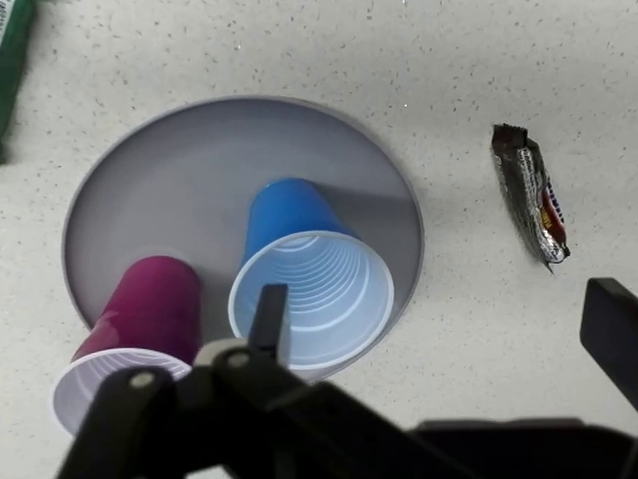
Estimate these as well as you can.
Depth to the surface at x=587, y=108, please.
Maybe 40.2 centimeters.
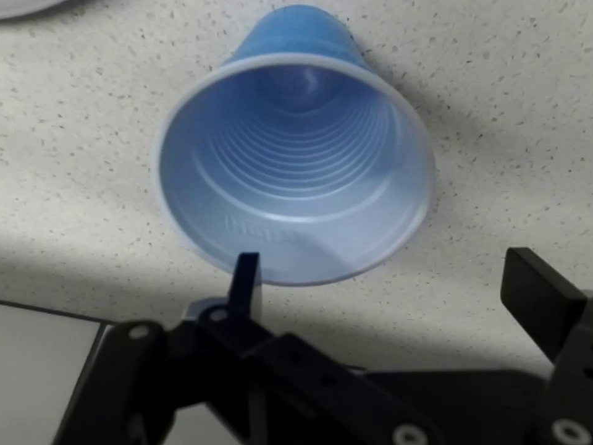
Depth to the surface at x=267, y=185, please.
Maybe 20.5 centimeters.
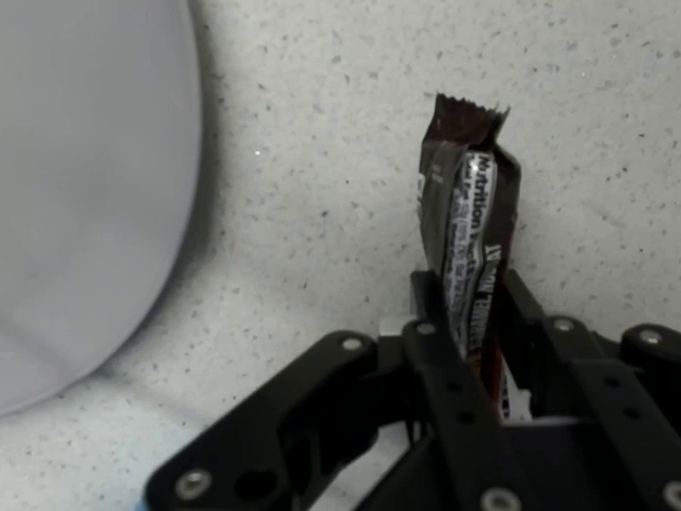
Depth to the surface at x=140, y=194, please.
Maybe 17.6 centimeters.
